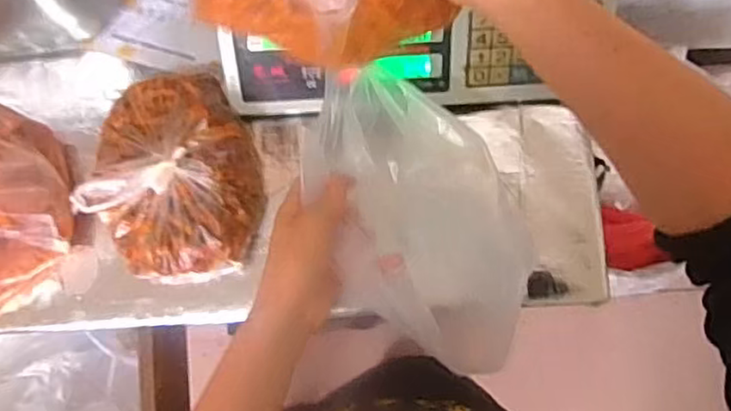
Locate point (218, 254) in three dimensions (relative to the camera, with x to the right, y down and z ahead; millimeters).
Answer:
(-120, 40, 528)

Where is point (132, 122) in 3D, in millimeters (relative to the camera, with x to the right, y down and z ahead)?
(-195, -69, 541)

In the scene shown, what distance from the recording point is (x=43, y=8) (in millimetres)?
545

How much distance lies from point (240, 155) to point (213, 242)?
0.260 ft

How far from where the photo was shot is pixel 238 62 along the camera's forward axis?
0.55 m

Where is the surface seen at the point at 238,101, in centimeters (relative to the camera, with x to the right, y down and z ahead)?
(-11.3, -9.3, 57.3)

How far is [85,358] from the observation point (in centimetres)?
68.6

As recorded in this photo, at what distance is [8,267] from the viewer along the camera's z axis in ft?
1.74

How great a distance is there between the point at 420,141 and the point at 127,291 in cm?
28.6

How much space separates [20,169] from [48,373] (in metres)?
0.27

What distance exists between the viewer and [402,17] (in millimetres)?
388

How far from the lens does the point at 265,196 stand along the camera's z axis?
0.57 meters

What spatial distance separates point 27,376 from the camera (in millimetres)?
680

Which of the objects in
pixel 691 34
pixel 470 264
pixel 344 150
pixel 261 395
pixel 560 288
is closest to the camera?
pixel 261 395

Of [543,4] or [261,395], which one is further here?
[261,395]

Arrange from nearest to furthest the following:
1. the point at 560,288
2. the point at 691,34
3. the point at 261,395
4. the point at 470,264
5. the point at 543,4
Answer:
the point at 543,4, the point at 261,395, the point at 470,264, the point at 560,288, the point at 691,34

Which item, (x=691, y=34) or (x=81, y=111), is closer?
(x=81, y=111)

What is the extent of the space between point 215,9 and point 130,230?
0.22m

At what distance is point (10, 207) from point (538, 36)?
43.2cm

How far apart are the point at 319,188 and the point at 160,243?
156 mm

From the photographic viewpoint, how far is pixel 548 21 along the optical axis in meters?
0.32

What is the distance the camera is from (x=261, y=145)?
1.917 feet

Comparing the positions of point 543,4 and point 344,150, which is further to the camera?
point 344,150
